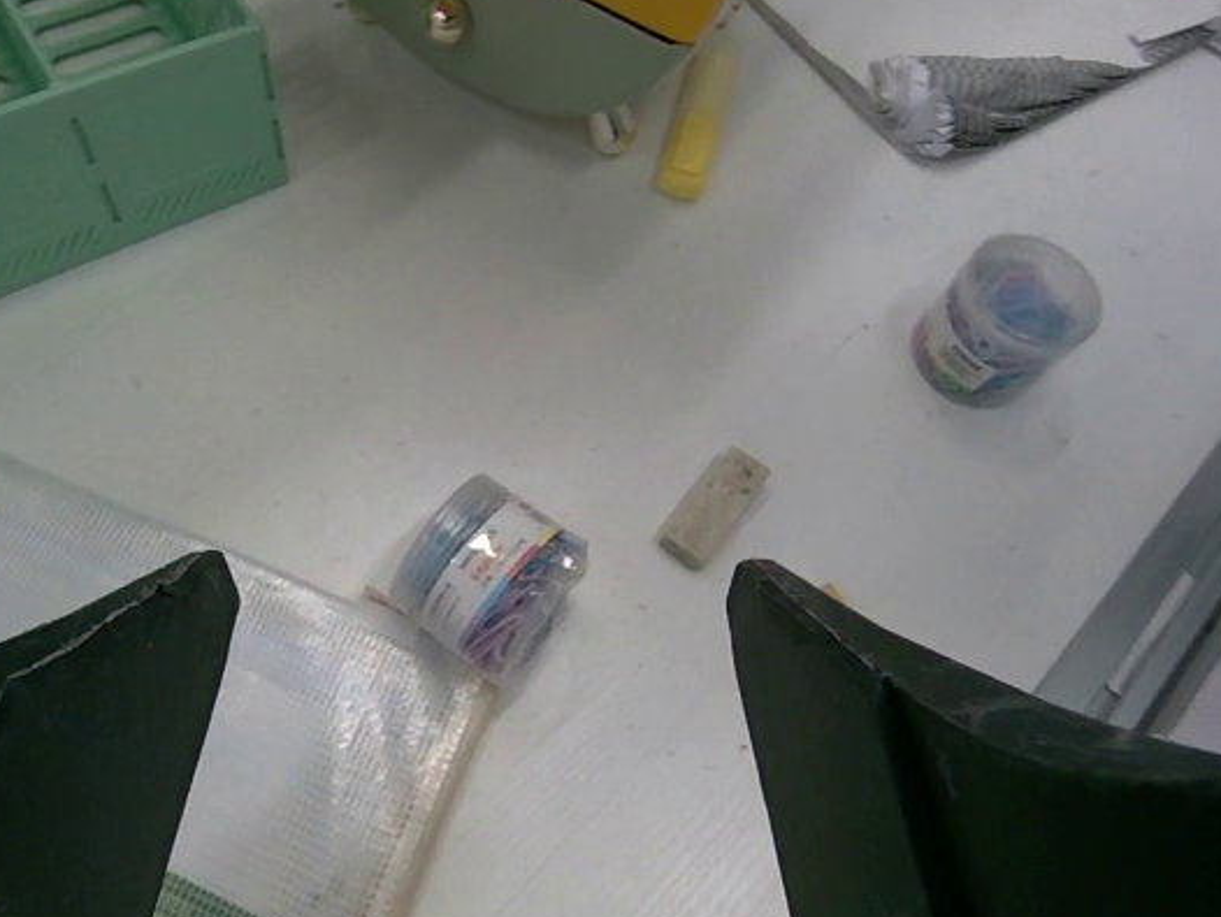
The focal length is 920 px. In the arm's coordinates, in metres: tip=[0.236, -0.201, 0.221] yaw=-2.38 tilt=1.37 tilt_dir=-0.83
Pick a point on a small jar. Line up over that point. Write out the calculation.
Small jar: at (1024, 302)
Where the gripper would land: (439, 783)
Gap right in the picture ≈ 0.238 m
Gap up in the picture ≈ 0.190 m
Picture right, in the arm's axes = (cos(yaw), sin(yaw)) = (cos(-2.38), sin(-2.38)) = (-0.724, -0.690)
Picture up, in the arm's axes = (-sin(yaw), cos(yaw)) = (0.690, -0.724)
Move = gap right * picture right + gap up * picture up = 0.238 * (-0.724, -0.690) + 0.190 * (0.690, -0.724) = (-0.041, -0.302) m
Goal = tip + move = (0.236, -0.201) + (-0.041, -0.302) = (0.195, -0.503) m
Distance to move = sqrt((-0.041)^2 + (-0.302)^2) = 0.305 m
Already lined up (within 0.02 m)? 0.305 >= 0.02, so no
